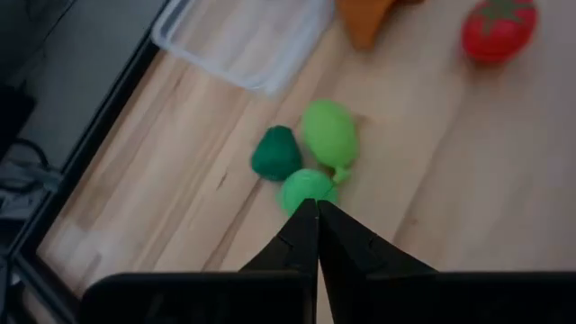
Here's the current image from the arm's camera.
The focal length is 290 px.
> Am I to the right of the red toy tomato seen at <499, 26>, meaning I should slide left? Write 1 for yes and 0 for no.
0
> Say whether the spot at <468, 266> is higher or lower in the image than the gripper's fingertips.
lower
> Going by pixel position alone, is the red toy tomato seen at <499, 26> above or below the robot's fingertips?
above
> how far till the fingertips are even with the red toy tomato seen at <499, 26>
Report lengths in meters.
0.16 m
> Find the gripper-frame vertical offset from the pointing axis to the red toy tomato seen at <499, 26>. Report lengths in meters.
up by 0.08 m
